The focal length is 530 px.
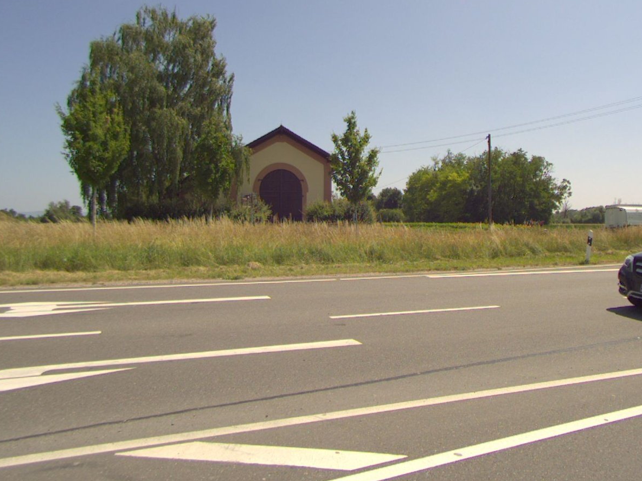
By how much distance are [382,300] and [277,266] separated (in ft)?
17.3

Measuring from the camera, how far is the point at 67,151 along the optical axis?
17.8 meters

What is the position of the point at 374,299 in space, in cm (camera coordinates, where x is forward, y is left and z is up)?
(896, -91, -96)

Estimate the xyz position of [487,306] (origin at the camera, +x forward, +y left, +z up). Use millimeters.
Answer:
(8343, -2623, -998)

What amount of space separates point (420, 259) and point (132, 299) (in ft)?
31.4

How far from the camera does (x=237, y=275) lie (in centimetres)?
1204

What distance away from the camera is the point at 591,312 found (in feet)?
26.3

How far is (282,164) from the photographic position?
44.9 metres

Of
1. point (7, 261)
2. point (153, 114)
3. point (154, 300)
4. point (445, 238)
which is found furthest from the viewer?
point (153, 114)

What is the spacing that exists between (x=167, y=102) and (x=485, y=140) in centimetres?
2117

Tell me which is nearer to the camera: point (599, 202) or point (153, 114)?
point (153, 114)

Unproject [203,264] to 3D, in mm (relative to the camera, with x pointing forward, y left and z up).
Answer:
(13962, 3011, -575)

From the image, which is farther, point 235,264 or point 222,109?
point 222,109

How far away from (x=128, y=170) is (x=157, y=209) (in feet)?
9.95

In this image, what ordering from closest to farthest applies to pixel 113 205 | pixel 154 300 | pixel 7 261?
pixel 154 300 < pixel 7 261 < pixel 113 205

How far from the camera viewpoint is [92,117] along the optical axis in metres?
17.4

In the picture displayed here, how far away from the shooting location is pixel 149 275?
39.4ft

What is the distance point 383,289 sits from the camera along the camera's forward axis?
997cm

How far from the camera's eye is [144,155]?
34426mm

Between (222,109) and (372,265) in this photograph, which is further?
(222,109)

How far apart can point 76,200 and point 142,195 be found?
16.4 feet

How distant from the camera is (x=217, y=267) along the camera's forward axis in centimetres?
1328

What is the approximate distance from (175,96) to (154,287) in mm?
33872
